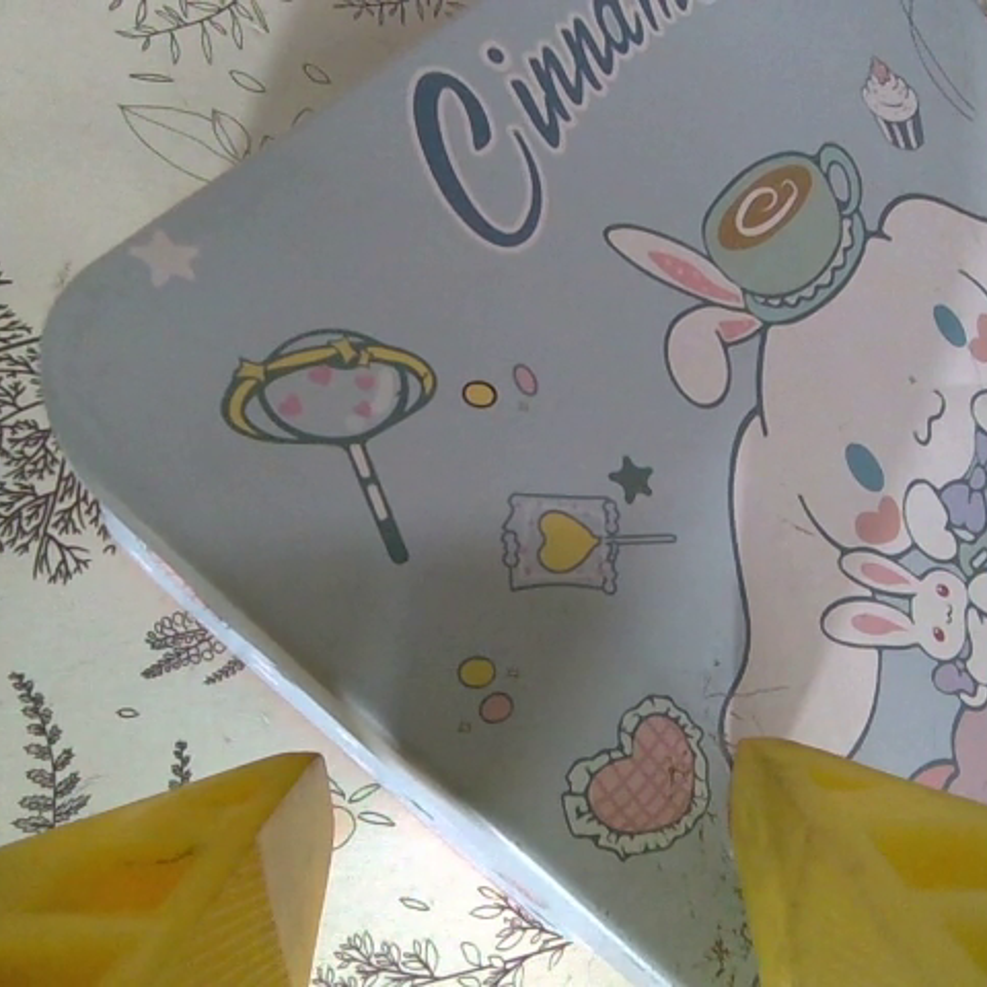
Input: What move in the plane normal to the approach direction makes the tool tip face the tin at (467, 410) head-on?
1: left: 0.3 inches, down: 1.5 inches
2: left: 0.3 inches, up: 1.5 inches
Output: 2
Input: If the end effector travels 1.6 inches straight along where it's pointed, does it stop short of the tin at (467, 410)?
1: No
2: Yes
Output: 1
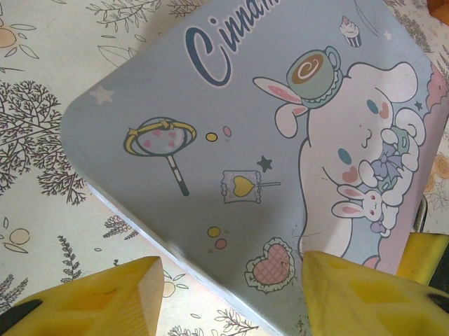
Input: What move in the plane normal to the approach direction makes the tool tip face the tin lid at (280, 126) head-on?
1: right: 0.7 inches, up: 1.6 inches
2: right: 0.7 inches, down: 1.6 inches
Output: 1
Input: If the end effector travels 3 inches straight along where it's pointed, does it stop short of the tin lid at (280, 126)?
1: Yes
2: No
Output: 2
